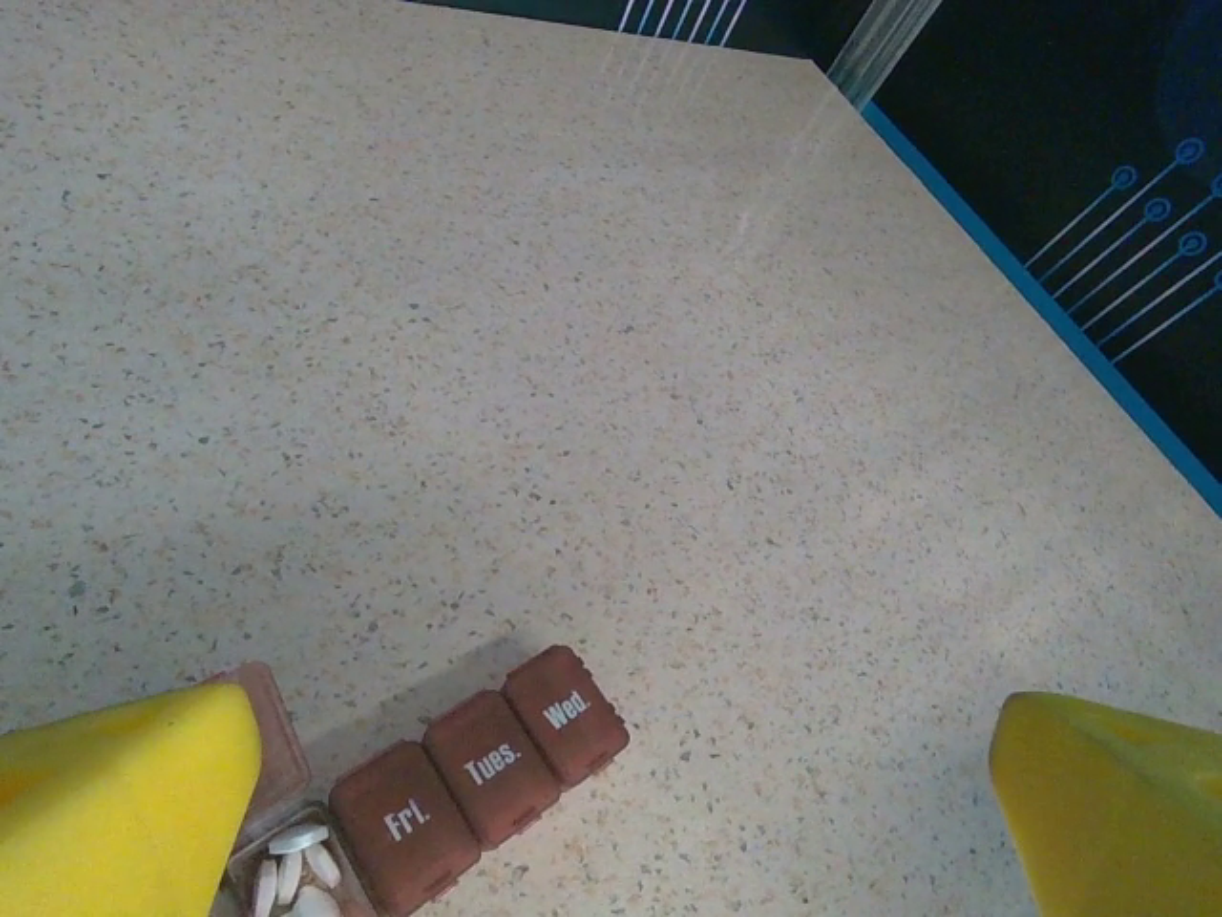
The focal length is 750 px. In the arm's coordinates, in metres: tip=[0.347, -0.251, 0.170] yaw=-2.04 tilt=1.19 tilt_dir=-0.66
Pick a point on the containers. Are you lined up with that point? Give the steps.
Containers: pixel (478, 774)
Where the gripper would land, going straight down: (408, 887)
Offset right in the image: about 0.014 m
Offset up in the image: about 0.030 m
Image right, in the arm's axes = (cos(yaw), sin(yaw)) = (cos(-2.04), sin(-2.04)) = (-0.452, -0.892)
Image up, in the arm's axes = (-sin(yaw), cos(yaw)) = (0.892, -0.452)
Move = offset right * image right + offset up * image up = 0.014 * (-0.452, -0.892) + 0.030 * (0.892, -0.452) = (0.020, -0.026) m
Goal = tip + move = (0.347, -0.251) + (0.020, -0.026) = (0.367, -0.277) m
Length of the move = sqrt(0.020^2 + (-0.026)^2) = 0.033 m
Lined up (within 0.02 m)? 0.033 >= 0.02, so no
